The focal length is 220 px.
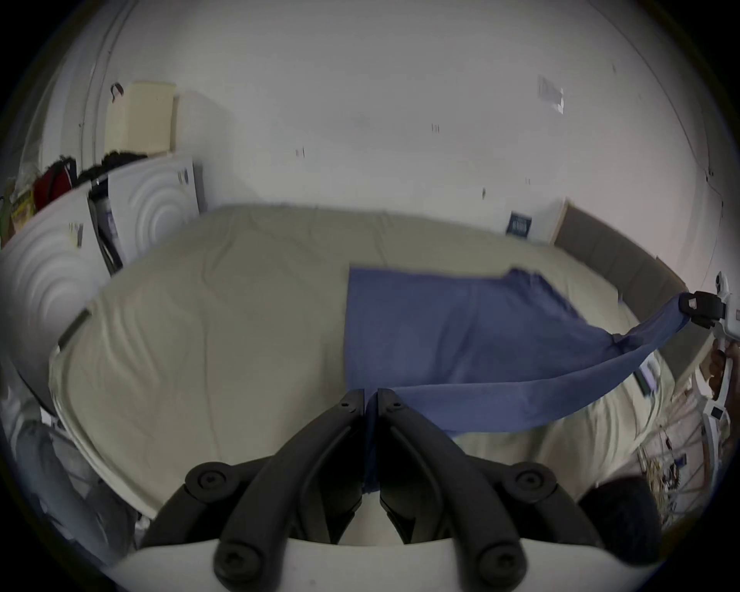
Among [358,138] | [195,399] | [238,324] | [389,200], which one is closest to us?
[195,399]

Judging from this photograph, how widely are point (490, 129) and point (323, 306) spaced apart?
1.20 m

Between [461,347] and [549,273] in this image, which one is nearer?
[461,347]

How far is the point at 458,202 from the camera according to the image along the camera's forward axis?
105.4cm

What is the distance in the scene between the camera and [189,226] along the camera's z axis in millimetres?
675

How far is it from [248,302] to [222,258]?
0.741 ft

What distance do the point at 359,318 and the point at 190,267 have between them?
0.47 meters

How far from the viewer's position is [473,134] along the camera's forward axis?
82.7 centimetres

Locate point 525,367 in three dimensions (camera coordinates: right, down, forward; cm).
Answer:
(27.3, 12.5, 31.1)

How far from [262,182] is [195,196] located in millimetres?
404

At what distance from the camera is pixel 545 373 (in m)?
0.30

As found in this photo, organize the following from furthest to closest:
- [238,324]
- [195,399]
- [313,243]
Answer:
[313,243] → [238,324] → [195,399]

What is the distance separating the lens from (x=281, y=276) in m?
0.45

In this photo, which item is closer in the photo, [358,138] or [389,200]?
[358,138]

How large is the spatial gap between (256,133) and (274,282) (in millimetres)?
977

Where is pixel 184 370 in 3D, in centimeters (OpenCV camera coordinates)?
(-27.8, 11.1, 23.8)

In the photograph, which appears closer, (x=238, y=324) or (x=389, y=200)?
(x=238, y=324)

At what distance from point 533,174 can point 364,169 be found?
3.211ft

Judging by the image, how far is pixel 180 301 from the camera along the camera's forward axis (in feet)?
1.13

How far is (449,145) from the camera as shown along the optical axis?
34.48 inches

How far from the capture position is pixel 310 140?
2.850 ft

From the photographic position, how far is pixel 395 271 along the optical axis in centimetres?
51.4

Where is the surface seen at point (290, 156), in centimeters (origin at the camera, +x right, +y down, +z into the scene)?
(-40.4, -71.0, 91.2)
